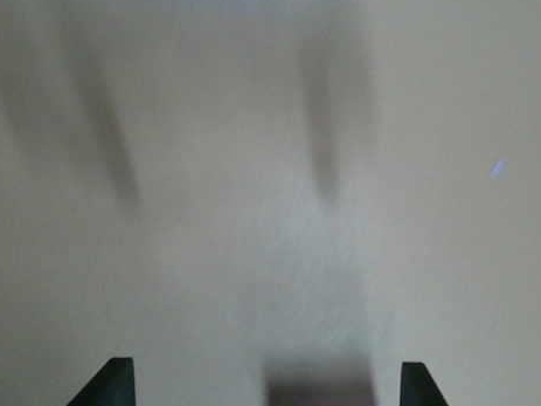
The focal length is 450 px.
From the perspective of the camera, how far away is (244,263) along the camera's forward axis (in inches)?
9.08

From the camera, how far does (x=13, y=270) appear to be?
0.23 m

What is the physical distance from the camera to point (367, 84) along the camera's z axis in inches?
7.94

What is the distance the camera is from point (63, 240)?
223 millimetres

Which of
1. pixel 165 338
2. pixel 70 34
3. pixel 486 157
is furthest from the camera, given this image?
pixel 165 338

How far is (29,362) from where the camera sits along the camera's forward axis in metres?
0.25

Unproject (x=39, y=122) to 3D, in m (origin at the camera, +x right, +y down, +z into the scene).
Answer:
(-0.101, -0.035, 0.203)

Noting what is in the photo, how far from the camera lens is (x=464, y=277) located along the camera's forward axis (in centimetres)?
23.8

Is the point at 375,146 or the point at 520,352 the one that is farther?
the point at 520,352

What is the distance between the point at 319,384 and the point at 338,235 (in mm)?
95

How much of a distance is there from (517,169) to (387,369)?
13.2 centimetres

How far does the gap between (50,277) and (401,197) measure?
0.18 metres

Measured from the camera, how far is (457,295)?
0.793 ft

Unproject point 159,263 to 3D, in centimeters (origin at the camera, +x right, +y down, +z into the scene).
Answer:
(-5.5, 3.0, 22.9)

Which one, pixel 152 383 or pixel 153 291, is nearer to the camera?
pixel 153 291

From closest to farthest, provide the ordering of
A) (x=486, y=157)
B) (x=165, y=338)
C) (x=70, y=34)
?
1. (x=70, y=34)
2. (x=486, y=157)
3. (x=165, y=338)

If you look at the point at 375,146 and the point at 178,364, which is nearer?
the point at 375,146

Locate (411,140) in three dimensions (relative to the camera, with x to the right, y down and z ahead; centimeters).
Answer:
(6.7, -2.9, 21.1)

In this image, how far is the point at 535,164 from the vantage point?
21.7 cm

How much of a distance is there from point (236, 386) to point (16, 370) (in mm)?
118

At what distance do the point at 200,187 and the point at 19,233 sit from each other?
89 millimetres

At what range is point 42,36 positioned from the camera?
0.629ft

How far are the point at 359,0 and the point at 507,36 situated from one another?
6.9 centimetres
